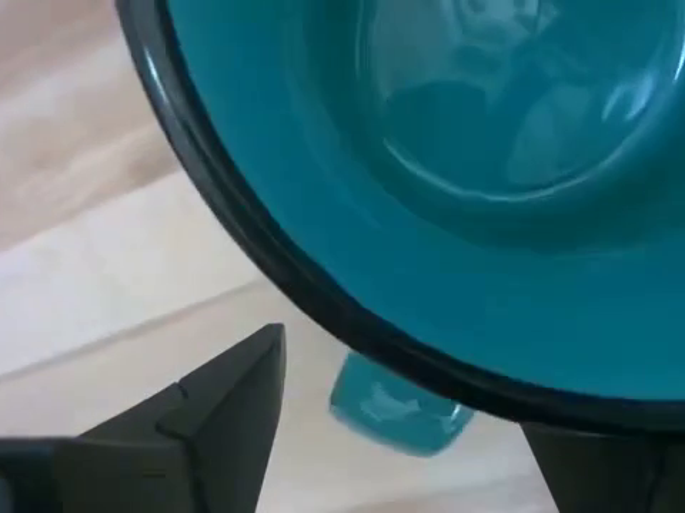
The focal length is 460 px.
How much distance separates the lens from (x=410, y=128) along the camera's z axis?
135 mm

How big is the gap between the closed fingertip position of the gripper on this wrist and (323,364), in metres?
0.058

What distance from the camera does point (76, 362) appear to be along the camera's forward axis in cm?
17.7

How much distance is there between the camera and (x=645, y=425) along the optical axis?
0.060m

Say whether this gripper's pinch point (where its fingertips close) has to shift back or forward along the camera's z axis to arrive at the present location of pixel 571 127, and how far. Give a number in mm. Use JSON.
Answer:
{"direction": "forward", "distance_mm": 20}

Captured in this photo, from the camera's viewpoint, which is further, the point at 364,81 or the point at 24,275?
the point at 24,275

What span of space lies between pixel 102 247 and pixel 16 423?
0.295 feet

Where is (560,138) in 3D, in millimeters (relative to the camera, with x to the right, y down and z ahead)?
(62, -33, 130)

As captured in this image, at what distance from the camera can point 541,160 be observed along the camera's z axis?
132 mm

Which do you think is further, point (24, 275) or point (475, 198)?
point (24, 275)

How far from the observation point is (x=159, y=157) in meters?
0.153

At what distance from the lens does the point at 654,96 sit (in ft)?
0.407

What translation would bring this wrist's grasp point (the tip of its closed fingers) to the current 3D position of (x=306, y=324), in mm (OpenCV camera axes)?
(-25, 4, 50)

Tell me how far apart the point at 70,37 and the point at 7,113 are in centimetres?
3.5

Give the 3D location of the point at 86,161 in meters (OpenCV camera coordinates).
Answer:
(-0.087, -0.032, 0.157)

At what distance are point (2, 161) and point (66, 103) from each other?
0.034 meters

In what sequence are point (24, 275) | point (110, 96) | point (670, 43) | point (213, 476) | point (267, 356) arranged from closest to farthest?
point (213, 476)
point (267, 356)
point (670, 43)
point (110, 96)
point (24, 275)

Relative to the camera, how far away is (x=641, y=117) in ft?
0.412

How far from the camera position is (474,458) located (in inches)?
6.30

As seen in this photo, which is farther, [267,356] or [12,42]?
[12,42]

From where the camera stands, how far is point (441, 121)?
13.3 cm

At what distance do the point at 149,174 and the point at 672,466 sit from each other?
0.505 ft

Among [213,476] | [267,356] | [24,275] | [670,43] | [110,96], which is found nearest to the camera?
[213,476]

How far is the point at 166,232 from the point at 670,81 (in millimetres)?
157

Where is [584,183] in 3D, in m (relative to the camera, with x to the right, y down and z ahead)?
(0.068, -0.021, 0.130)

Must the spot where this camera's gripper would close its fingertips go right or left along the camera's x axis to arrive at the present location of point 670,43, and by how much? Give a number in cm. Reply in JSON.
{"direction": "right", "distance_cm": 7.5}

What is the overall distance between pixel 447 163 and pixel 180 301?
102 mm
